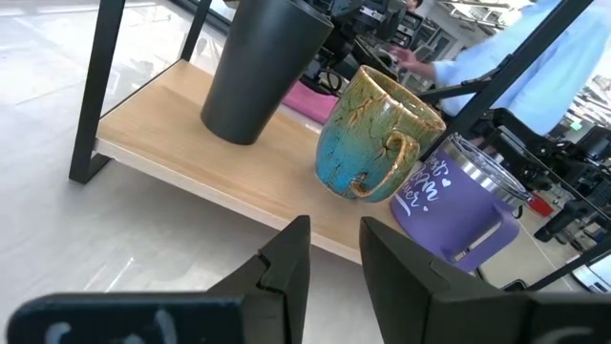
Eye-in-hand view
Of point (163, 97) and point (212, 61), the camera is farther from point (212, 61).
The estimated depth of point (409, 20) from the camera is 20.8 inches.
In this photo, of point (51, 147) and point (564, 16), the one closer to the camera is point (51, 147).
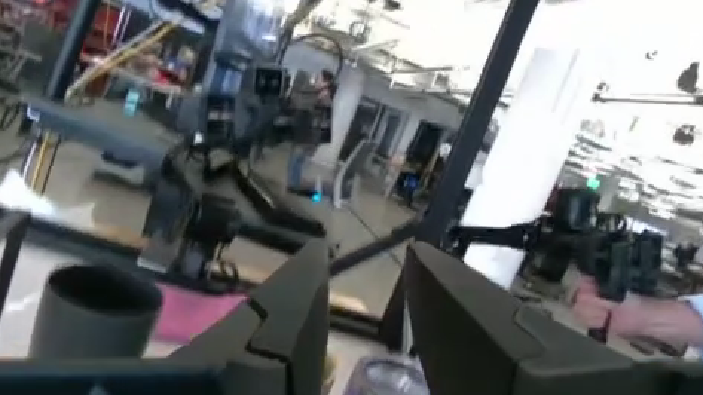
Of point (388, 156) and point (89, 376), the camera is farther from point (388, 156).
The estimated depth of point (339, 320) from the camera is 30.4 inches.
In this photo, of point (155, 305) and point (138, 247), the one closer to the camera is point (155, 305).
